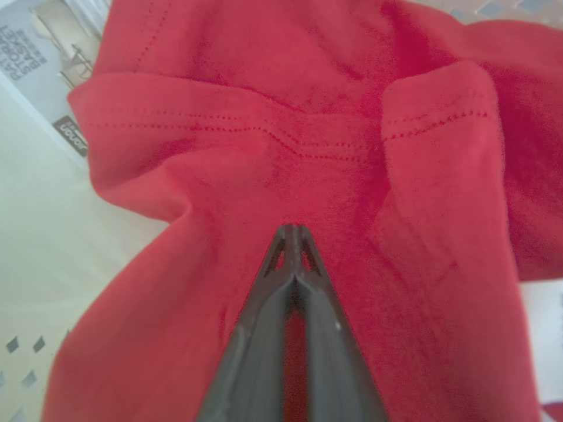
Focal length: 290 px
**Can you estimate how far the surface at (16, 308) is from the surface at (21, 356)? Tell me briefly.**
It comes to 2.5 cm.

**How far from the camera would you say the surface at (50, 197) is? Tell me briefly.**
It's 13.8 cm away.

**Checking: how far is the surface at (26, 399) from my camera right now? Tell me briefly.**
It's 12.5 cm away.

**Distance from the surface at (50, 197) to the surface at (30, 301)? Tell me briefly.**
My estimate is 5.8 cm.

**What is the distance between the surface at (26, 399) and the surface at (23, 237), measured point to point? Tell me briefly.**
That's roughly 7.7 cm.

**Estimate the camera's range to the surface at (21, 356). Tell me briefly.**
The surface at (21, 356) sits about 13.5 cm away.

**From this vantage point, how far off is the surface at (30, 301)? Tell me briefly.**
Approximately 14.5 cm.

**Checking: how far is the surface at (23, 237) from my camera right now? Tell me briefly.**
13.8 cm or so.

